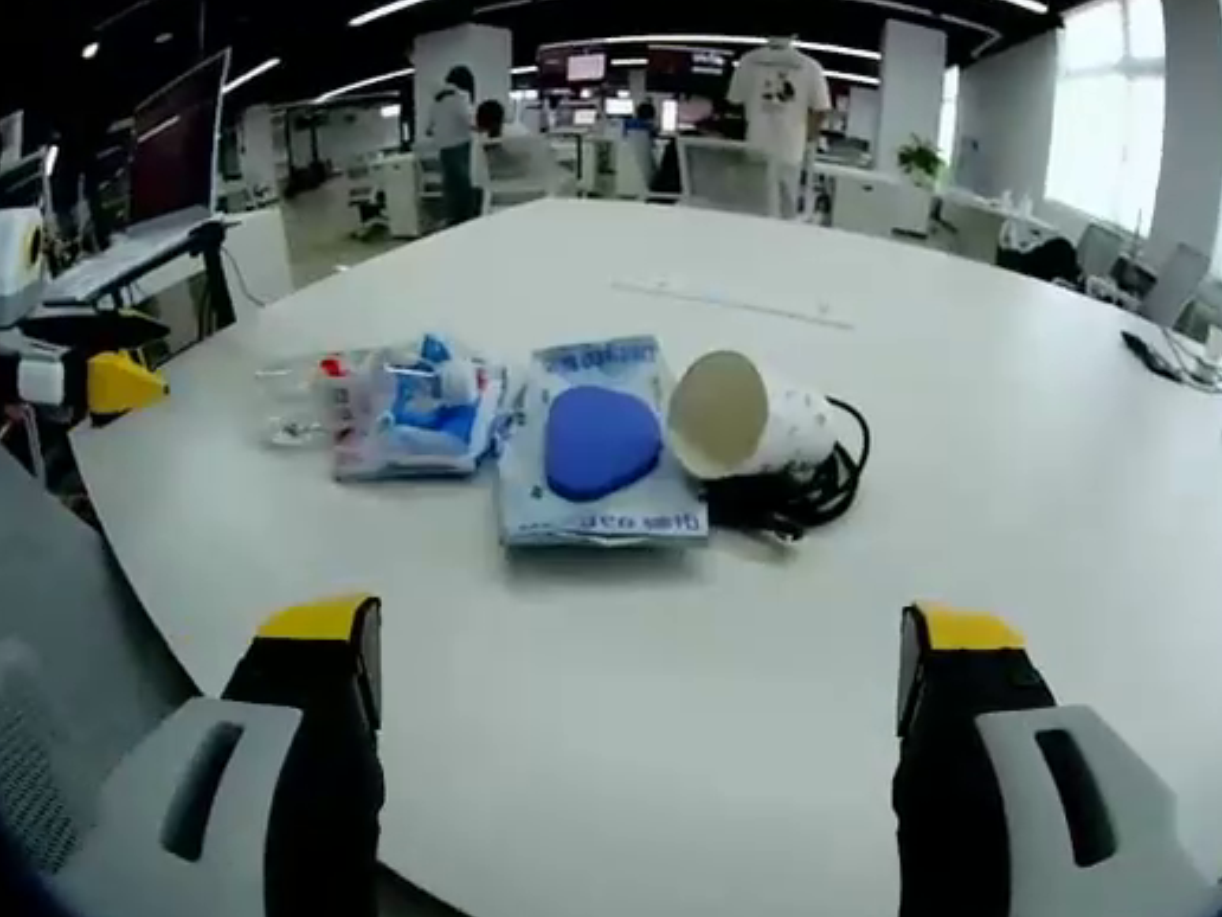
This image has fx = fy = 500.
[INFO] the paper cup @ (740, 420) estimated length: 9 centimeters
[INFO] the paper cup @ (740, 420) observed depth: 25 centimeters
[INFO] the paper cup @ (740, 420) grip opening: 6 centimeters
